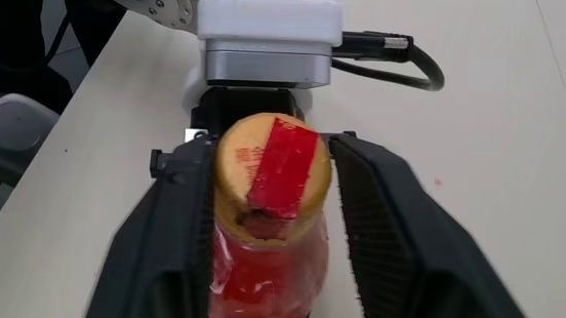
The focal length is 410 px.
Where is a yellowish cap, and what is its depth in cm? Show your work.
Position in the image: (272, 172)
Endpoints: (272, 113), (272, 244)
Span in pixels = 244 - 113 = 131 px
Real span: about 3.2 cm
Depth = focal length * real span / span in pixels = 410 * 3.2 / 131 = 10.0 cm
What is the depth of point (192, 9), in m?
0.23
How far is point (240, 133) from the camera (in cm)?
9.8
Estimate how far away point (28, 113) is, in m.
0.42
